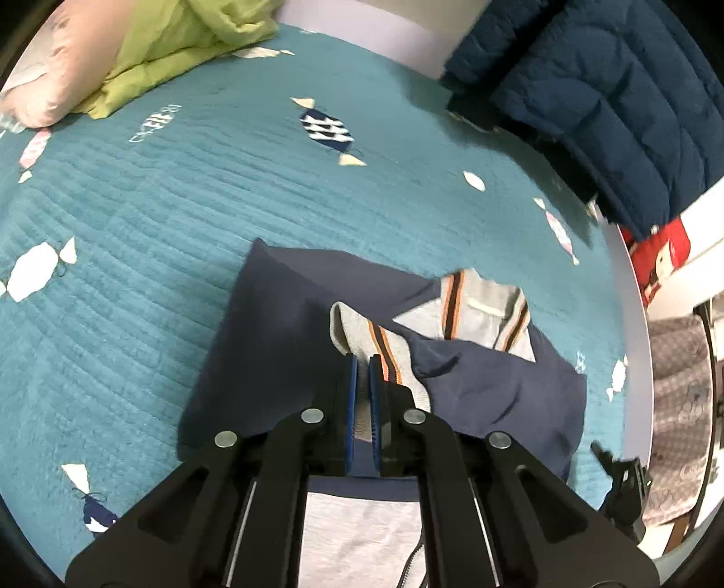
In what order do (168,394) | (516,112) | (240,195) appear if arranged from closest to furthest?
(168,394), (240,195), (516,112)

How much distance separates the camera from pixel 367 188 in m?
0.324

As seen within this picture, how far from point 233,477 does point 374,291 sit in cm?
22.1

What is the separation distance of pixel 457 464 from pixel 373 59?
2.483 feet

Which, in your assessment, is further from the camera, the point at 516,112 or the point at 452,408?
the point at 516,112

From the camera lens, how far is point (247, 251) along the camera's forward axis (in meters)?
0.244

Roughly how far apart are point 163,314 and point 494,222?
453mm

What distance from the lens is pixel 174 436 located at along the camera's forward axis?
0.539 ft

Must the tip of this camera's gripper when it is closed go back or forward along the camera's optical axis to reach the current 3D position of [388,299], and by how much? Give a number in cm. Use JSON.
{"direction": "forward", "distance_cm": 13.7}

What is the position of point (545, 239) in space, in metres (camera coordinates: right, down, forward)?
(0.359, -0.105, 0.451)

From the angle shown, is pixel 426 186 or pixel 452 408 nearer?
pixel 452 408

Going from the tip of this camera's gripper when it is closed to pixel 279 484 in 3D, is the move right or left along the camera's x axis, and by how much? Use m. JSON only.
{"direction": "left", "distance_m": 0.019}

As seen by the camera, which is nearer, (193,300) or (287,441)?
(287,441)

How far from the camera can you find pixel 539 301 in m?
0.373

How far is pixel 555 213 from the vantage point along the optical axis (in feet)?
1.692

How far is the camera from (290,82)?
1.197 feet

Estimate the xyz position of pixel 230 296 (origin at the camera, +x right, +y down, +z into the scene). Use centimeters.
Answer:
(-11.6, 0.3, 22.5)

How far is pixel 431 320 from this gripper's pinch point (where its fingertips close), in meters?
0.155

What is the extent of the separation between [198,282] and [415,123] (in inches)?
17.19

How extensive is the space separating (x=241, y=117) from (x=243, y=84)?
10.7 centimetres

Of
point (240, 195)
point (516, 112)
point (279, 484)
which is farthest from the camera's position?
point (516, 112)

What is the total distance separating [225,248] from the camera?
0.778 ft

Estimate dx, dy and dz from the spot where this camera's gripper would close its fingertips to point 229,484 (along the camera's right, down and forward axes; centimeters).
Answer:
(-3.3, 1.3, -8.0)

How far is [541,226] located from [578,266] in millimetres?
141

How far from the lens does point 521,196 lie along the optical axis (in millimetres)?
471

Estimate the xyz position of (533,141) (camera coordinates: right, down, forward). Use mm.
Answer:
(381, -337, 464)

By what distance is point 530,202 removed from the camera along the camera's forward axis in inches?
18.80
